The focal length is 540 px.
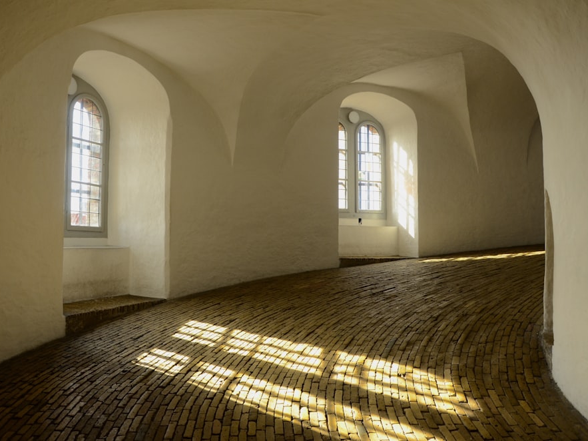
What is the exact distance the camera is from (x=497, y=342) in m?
5.27

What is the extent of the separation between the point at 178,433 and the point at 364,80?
905 cm

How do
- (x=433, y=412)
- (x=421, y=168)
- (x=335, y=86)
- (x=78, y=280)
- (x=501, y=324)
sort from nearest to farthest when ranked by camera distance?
(x=433, y=412) < (x=501, y=324) < (x=78, y=280) < (x=335, y=86) < (x=421, y=168)

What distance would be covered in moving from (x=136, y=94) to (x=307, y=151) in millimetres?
3524

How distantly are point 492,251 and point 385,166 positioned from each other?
10.2 feet

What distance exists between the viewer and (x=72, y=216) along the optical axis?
26.6ft

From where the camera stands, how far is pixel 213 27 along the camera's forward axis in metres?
6.82

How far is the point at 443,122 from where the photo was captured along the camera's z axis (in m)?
12.3

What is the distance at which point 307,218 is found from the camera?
10.5 metres

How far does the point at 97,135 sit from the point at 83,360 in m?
4.40

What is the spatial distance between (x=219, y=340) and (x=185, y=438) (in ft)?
8.20

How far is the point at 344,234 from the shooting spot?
39.8 ft

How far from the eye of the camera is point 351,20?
6.59 metres

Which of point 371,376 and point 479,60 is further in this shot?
point 479,60

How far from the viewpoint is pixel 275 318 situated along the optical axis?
6.77 m

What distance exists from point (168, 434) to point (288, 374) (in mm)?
1508

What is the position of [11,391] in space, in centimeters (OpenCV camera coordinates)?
(-237, 143, 445)

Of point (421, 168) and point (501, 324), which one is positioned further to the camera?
point (421, 168)

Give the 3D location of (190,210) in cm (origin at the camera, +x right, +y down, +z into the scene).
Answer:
(-165, -15, 858)

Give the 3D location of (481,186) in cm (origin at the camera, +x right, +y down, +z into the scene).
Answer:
(439, -80, 1272)

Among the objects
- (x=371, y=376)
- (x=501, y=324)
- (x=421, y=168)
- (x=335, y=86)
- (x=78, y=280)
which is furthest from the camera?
(x=421, y=168)

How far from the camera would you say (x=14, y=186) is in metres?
5.50

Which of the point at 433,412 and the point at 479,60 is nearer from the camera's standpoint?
the point at 433,412
